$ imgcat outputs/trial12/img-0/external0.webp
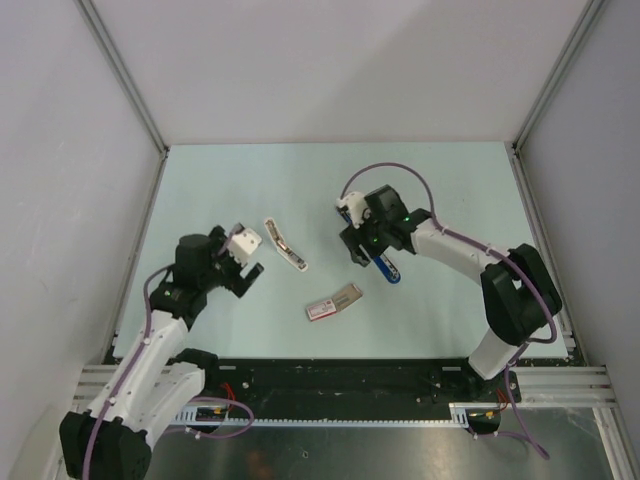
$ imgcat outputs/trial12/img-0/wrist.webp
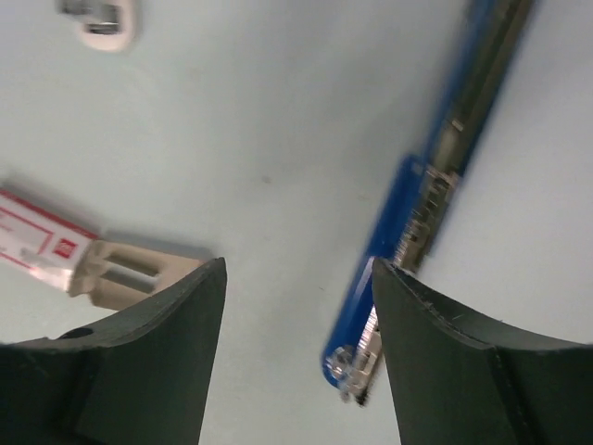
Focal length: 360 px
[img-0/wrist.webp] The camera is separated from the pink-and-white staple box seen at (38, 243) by 8.3 inches.
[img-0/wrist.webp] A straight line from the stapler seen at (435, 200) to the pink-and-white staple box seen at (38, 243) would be 8.9 inches long.
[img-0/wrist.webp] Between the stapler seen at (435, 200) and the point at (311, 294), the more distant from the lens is the point at (311, 294).
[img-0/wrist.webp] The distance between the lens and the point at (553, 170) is 8.0 inches.
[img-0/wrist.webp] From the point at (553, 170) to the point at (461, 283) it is 3.2 inches.
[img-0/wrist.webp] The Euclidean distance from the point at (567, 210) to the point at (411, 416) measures 6.9 inches.
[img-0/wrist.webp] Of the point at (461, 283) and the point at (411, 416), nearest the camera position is the point at (411, 416).
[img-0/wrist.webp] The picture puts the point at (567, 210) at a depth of 8.1 inches.
